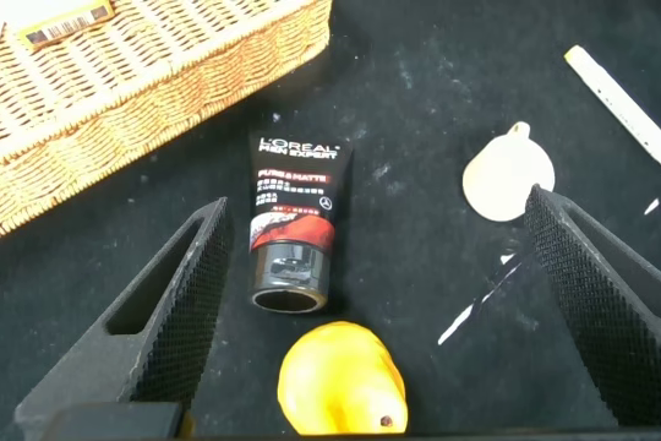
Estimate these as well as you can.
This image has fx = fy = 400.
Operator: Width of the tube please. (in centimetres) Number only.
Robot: 5.0
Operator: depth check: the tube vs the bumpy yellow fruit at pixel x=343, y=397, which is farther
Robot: tube
